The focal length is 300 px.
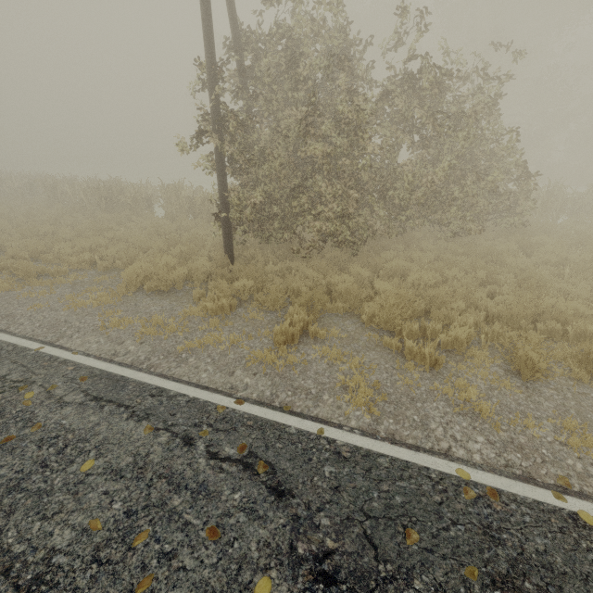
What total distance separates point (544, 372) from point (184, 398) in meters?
5.47

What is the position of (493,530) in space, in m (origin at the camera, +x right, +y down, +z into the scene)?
(1.85, 2.19, 2.78)

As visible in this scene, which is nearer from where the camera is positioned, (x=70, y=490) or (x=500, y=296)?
(x=70, y=490)

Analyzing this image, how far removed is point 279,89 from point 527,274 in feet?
28.7

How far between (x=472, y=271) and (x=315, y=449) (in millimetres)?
7154

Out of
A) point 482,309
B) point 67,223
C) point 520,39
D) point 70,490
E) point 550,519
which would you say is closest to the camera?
point 550,519

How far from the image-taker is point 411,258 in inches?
388

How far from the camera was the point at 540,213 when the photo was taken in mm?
12984

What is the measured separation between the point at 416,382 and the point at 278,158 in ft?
21.8

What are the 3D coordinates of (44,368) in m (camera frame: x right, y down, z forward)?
(-4.20, 1.19, 4.93)

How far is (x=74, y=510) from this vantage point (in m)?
2.94

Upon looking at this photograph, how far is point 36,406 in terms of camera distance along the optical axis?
13.7ft

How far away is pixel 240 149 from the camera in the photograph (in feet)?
27.2

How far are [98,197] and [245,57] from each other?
11491 mm

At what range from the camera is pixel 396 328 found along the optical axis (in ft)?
19.2

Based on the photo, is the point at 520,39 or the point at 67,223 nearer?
the point at 67,223

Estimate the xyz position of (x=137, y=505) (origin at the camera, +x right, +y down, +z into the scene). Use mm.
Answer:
(-1596, 2099, 2979)

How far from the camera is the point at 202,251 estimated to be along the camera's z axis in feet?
33.7

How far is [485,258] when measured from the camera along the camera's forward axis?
9.20 m

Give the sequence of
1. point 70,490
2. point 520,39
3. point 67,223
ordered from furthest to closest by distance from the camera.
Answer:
point 520,39
point 67,223
point 70,490

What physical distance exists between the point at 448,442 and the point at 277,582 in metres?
2.54

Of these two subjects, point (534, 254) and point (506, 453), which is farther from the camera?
point (534, 254)
